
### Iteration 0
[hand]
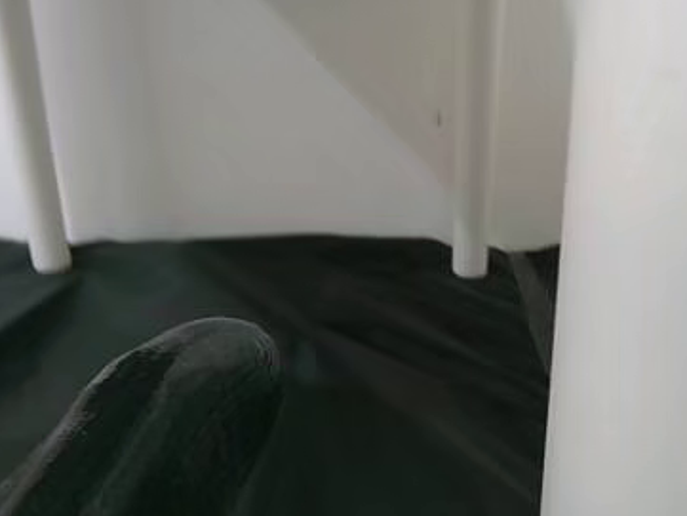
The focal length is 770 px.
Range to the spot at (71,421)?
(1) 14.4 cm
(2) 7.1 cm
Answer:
(2)
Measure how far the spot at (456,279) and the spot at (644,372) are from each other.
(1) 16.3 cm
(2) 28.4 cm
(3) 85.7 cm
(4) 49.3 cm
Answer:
(4)

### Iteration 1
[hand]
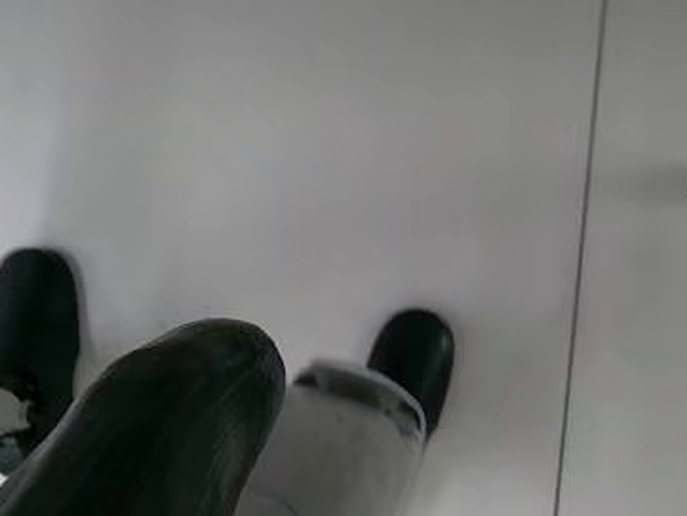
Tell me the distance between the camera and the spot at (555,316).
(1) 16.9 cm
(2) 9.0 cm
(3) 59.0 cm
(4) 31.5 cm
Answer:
(3)
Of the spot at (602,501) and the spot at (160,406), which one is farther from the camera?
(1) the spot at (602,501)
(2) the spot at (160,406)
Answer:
(1)
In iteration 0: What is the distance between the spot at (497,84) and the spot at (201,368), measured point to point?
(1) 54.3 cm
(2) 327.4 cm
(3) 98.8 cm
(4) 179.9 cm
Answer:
(1)
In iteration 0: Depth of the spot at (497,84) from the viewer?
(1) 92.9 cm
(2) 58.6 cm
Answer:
(2)
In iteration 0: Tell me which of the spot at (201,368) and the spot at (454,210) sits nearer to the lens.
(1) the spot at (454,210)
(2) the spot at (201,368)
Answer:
(2)
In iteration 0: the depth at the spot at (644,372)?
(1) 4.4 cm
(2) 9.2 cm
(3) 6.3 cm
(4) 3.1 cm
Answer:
(3)
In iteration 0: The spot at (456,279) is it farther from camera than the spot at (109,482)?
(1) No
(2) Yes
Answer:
(2)
